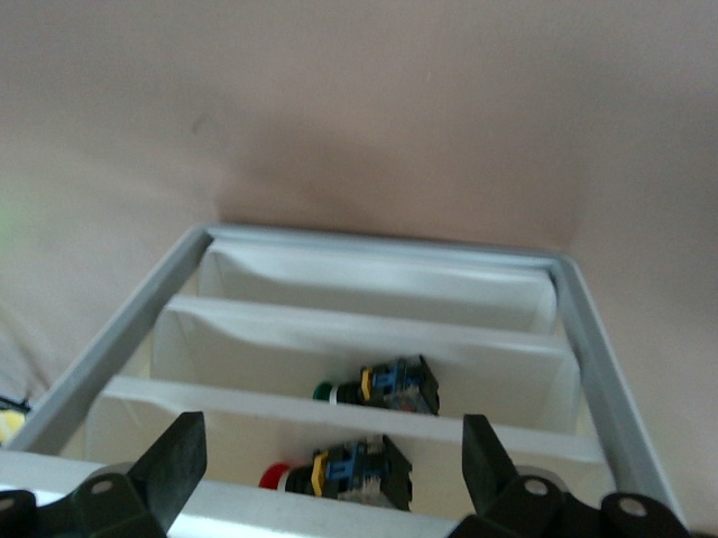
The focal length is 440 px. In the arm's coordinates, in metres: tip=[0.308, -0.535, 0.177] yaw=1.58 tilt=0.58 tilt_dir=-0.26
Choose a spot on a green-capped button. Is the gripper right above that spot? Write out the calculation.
Green-capped button: at (381, 387)
Going straight down, the gripper lands at: (390, 206)
Offset right in the image: about 0.008 m (measured in the arm's xy plane; from this camera angle, the point appears left of the landing spot)
Offset up in the image: about -0.068 m
Image right, in the arm's axes = (cos(yaw), sin(yaw)) = (cos(1.58), sin(1.58)) = (-0.009, 1.000)
Image up, in the arm's axes = (-sin(yaw), cos(yaw)) = (-1.000, -0.009)
Move = offset right * image right + offset up * image up = 0.008 * (-0.009, 1.000) + (-0.068) * (-1.000, -0.009) = (0.068, 0.009) m
Target = tip + move = (0.308, -0.535) + (0.068, 0.009) = (0.376, -0.526) m
Distance to move = sqrt(0.068^2 + 0.009^2) = 0.069 m
Lined up (within 0.02 m)? 0.069 >= 0.02, so no
